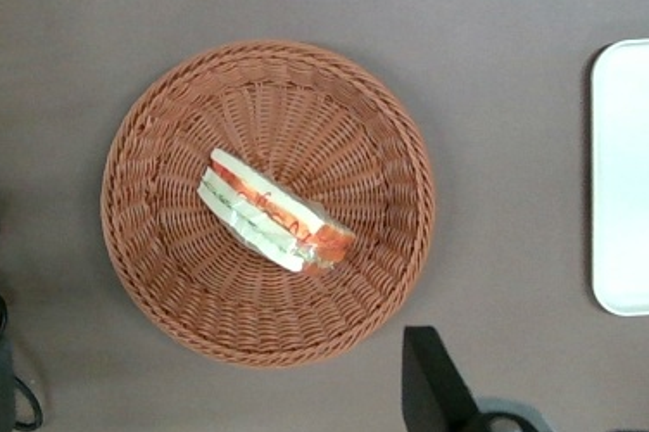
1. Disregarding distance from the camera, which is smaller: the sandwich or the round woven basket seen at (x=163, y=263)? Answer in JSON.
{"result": "sandwich"}
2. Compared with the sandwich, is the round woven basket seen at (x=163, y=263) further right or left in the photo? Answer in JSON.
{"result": "left"}
